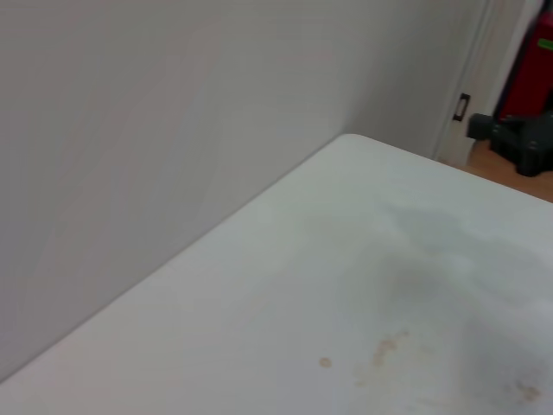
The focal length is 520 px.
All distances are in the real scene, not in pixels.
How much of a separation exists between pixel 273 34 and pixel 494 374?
34.5cm

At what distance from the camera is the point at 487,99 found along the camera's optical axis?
7.386 ft

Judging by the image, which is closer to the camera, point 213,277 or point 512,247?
point 213,277

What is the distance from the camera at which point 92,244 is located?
0.384m

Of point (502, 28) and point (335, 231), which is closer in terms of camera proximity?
point (335, 231)

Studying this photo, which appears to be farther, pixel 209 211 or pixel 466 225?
pixel 466 225

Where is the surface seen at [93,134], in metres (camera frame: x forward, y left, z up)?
(0.342, 0.114, 0.049)

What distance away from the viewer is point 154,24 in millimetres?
351

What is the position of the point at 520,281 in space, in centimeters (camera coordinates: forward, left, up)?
(52.1, -24.5, -7.0)

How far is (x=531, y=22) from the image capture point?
2.230m

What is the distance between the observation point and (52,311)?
376mm

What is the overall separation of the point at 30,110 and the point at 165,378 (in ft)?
0.669

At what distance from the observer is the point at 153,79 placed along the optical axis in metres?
0.369

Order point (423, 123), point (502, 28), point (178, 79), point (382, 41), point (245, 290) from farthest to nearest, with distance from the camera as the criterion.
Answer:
point (502, 28), point (423, 123), point (382, 41), point (245, 290), point (178, 79)

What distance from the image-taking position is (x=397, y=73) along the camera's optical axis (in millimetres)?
879

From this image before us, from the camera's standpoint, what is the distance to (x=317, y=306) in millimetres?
458

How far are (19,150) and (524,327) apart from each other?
42.5 centimetres

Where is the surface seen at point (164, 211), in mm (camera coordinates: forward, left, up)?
(445, 90, -1)

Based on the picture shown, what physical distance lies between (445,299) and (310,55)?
285mm

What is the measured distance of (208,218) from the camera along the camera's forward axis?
0.516 m

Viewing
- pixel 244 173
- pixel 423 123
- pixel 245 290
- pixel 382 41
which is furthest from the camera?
pixel 423 123

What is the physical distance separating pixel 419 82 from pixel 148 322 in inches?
31.75

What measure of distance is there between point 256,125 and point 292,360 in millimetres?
234
